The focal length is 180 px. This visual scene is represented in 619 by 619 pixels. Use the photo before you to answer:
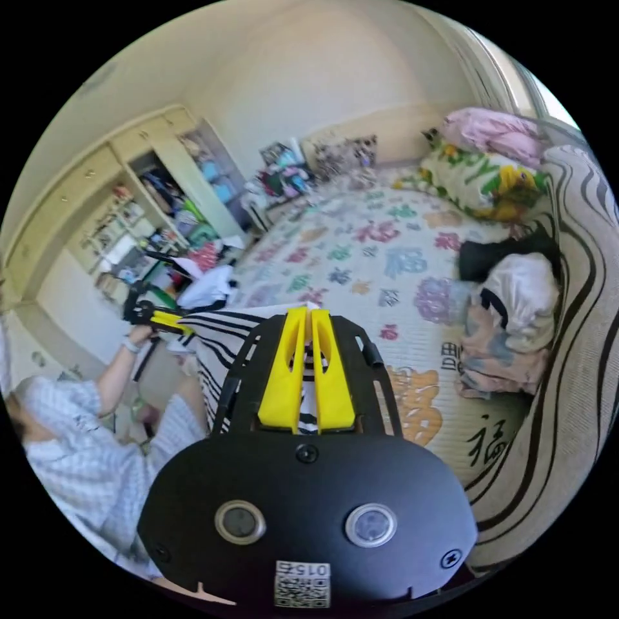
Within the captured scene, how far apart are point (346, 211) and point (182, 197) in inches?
87.92

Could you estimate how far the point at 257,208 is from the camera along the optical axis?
1832 millimetres

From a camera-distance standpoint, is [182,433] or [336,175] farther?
[336,175]

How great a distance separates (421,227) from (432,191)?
0.394 meters

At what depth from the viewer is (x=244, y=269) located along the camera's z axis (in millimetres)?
974

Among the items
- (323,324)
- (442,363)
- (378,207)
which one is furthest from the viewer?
(378,207)

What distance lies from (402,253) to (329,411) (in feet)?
1.875

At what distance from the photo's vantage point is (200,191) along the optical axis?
179.6cm

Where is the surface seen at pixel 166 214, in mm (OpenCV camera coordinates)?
(-1714, -1208, 1615)

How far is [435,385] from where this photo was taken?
10.44 inches

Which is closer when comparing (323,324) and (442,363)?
(323,324)

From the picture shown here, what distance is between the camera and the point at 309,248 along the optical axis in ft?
2.520

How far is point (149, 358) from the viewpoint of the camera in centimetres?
188.6

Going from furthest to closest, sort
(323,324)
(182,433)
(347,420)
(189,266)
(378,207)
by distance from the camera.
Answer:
(189,266) > (378,207) > (182,433) > (323,324) > (347,420)

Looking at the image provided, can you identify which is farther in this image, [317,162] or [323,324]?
[317,162]

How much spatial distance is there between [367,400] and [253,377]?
48mm

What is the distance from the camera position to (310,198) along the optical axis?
3.930 feet

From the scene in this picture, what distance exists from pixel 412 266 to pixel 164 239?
8.544 feet

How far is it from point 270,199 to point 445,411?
2.180 metres

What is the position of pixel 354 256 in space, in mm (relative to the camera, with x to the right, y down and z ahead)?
(161, -194, 591)

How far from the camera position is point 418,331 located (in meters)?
0.342

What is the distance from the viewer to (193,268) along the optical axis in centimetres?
114.6

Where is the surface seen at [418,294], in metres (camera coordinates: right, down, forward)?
(0.271, -0.046, 0.394)
